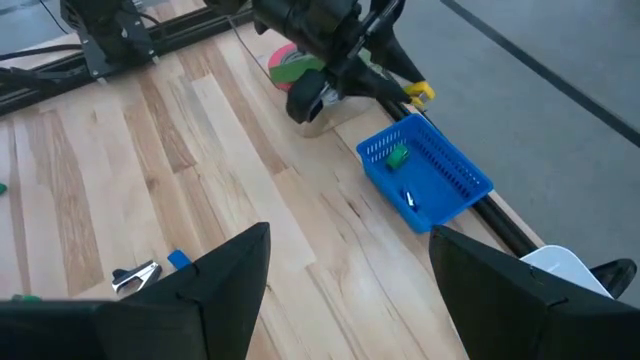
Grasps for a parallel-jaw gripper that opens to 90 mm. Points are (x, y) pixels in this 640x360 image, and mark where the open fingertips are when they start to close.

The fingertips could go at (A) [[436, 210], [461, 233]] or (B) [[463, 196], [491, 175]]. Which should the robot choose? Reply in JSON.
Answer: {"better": "A", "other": "off_balance"}

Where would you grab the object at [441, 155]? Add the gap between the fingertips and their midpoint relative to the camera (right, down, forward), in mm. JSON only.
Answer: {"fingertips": [[378, 212], [405, 191]], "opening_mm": 50, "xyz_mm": [97, 28, 444]}

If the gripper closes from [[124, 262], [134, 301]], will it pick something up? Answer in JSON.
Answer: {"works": true}

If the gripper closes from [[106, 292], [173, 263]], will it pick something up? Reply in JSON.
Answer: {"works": false, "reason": "blocked"}

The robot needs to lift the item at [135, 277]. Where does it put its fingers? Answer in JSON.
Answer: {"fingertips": [[136, 262], [144, 293]]}

